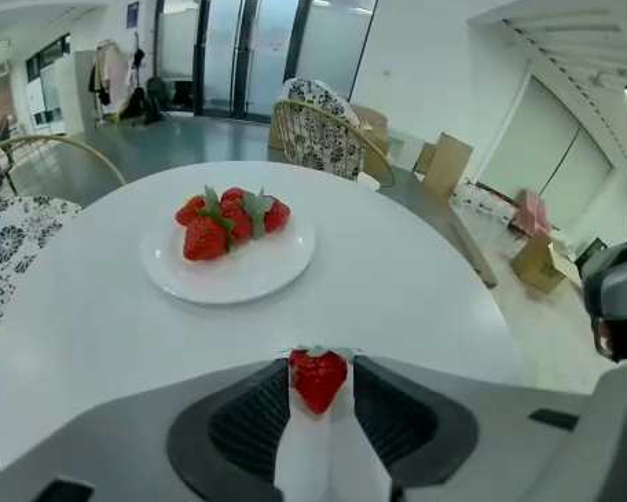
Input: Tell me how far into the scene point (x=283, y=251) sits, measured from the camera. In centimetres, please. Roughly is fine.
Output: roughly 17 cm
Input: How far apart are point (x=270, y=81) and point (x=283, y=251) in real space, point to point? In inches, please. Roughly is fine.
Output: roughly 144 in
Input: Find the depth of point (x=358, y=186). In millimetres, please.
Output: roughly 326 mm
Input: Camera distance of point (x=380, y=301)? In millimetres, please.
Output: roughly 164 mm
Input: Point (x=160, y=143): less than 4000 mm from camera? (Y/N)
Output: Y
